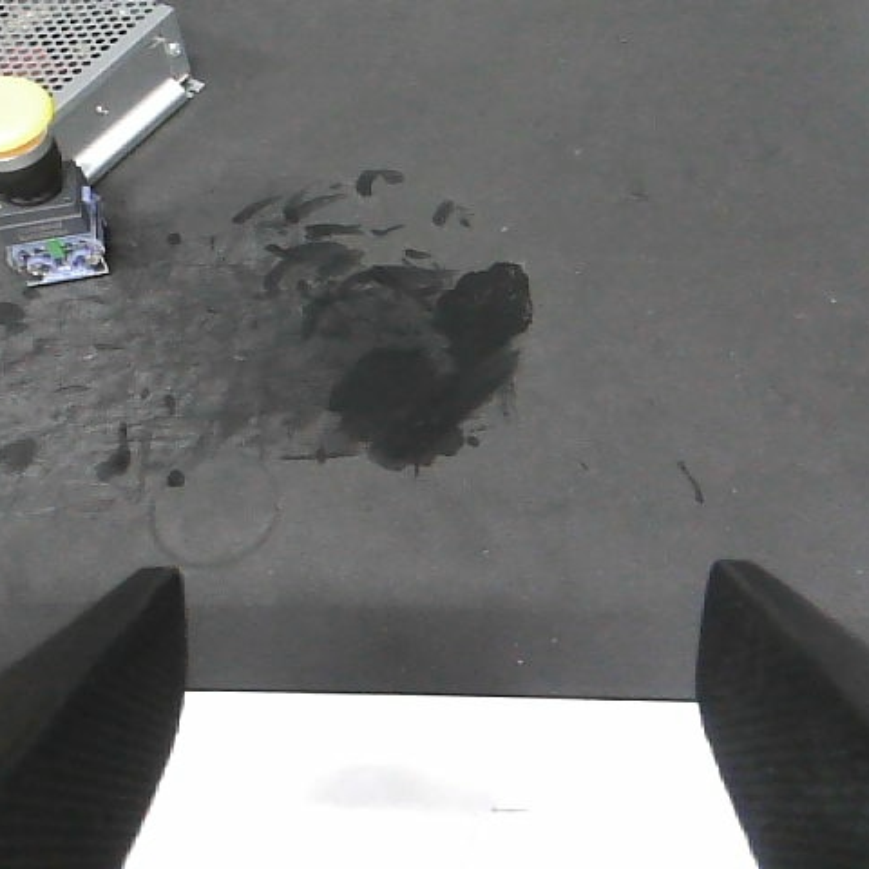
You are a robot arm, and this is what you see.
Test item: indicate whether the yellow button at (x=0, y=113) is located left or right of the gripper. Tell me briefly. Left, I think.
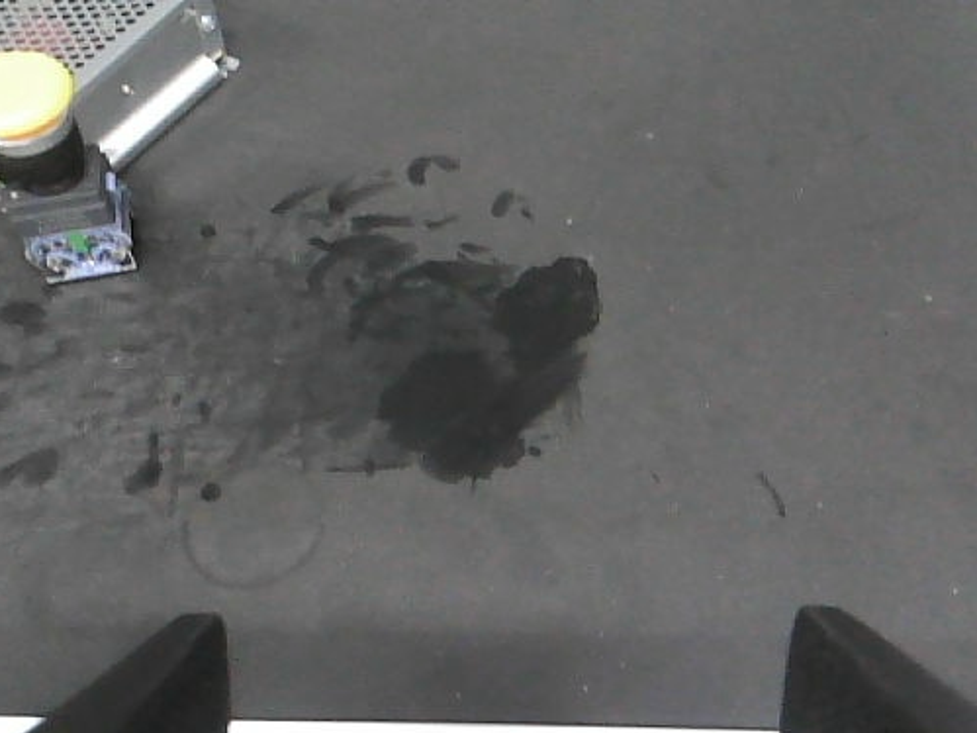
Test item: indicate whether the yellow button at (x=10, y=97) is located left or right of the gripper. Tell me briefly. Left, I think.
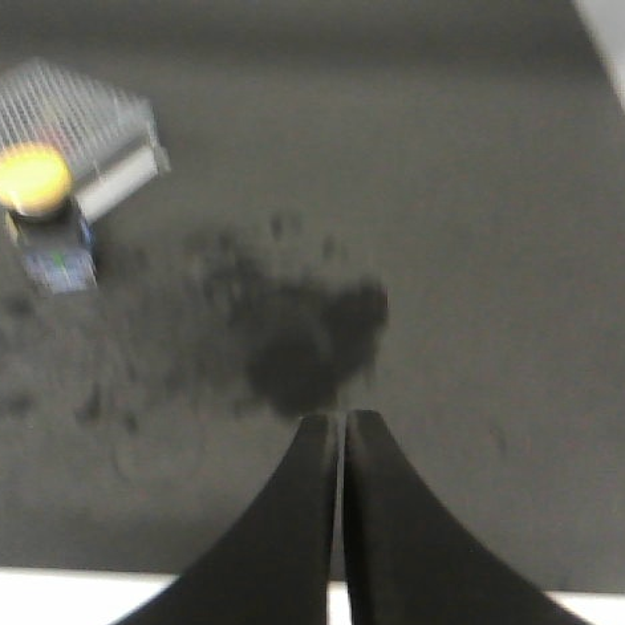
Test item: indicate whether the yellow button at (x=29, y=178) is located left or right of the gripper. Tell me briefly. Left, I think.
